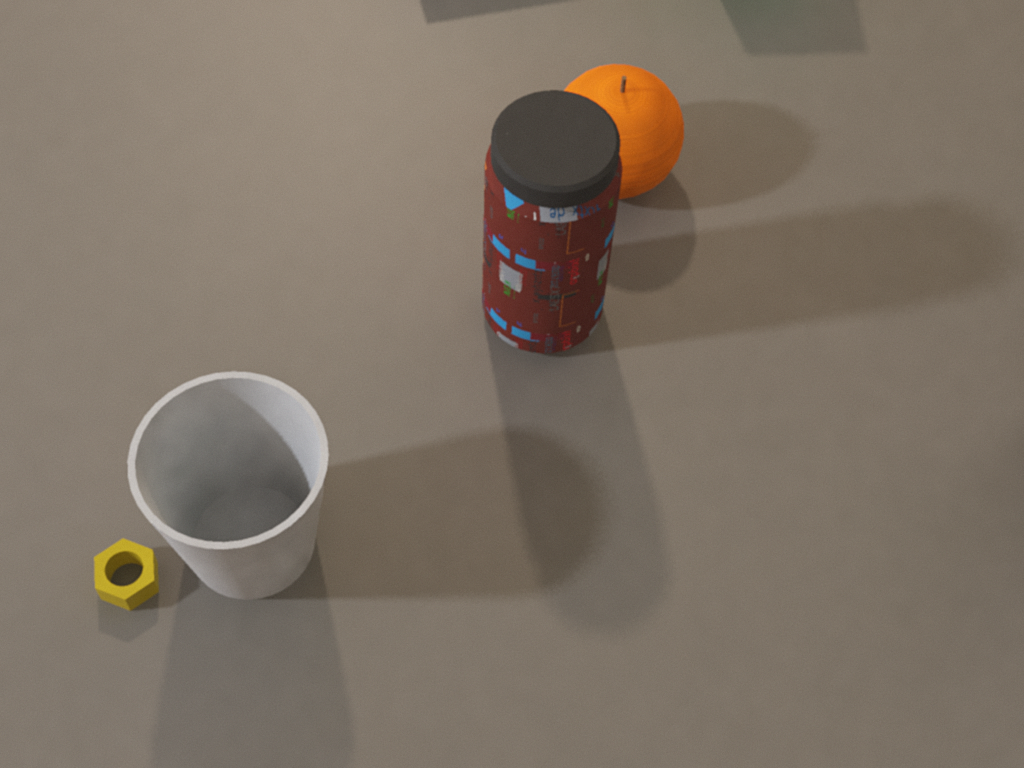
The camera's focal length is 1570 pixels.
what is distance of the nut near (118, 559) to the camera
27.7 inches

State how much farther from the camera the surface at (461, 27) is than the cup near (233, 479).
6.1 inches

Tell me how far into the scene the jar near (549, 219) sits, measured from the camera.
26.4 inches

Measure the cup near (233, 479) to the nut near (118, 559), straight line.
2.4 inches

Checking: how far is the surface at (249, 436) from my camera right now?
27.4 inches

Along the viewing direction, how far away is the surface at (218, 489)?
28.3 inches

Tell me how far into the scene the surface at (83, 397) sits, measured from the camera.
29.6 inches

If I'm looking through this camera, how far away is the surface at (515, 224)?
26.8 inches

